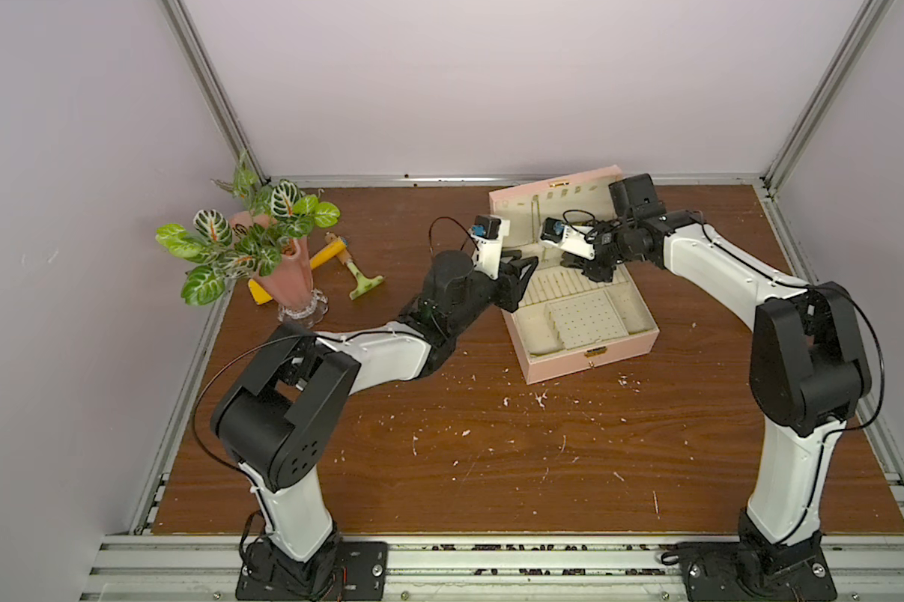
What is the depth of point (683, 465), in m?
0.842
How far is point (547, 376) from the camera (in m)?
0.922
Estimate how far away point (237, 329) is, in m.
1.007
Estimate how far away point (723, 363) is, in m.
0.952
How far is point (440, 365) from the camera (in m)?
0.728
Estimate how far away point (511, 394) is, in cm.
91.9
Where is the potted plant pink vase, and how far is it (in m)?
(264, 236), 0.871 m
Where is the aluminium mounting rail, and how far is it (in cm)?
(616, 579), 75.4 cm
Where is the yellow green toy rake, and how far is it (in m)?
(364, 282), 1.066 m
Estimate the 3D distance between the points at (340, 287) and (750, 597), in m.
0.811
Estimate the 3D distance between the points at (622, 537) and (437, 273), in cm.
47.2
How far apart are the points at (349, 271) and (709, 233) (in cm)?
68.3
